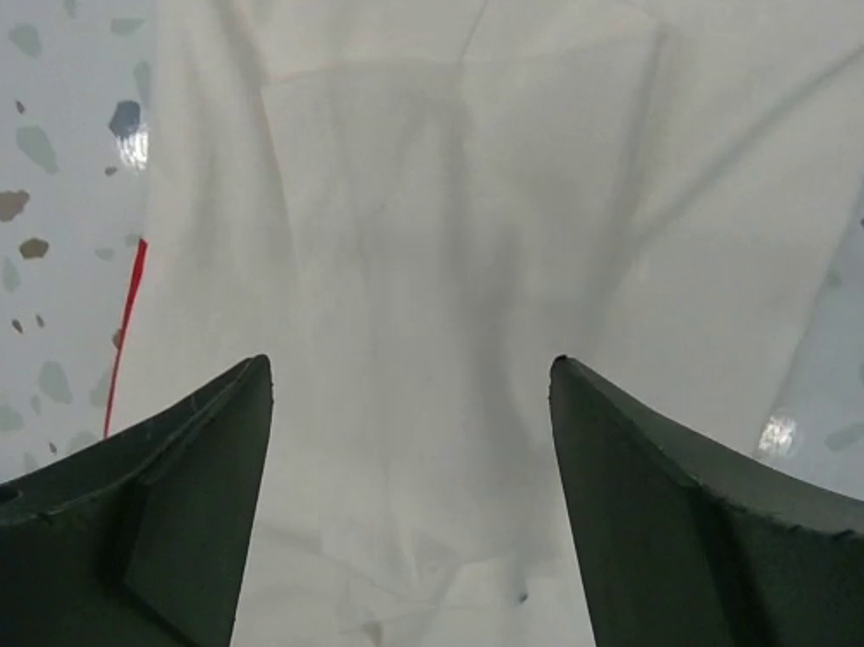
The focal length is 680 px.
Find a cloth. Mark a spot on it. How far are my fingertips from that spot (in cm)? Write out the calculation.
Where the fingertips would meet: pixel (408, 372), depth ≈ 14.9 cm
Cloth: pixel (510, 121), depth ≈ 22.6 cm
Ahead = object depth - fingertip depth = 22.6 - 14.9 = 7.7 cm
Right of the fingertips ≈ 3.3 cm
Down from the fingertips ≈ -7.5 cm
Total distance = sqrt(ahead^2 + right^2 + down^2) = sqrt(7.7^2 + 3.3^2 + (-7.5)^2) = 11.2 cm
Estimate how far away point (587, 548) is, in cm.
11.7
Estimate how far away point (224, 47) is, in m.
0.24
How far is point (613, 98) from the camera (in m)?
0.22
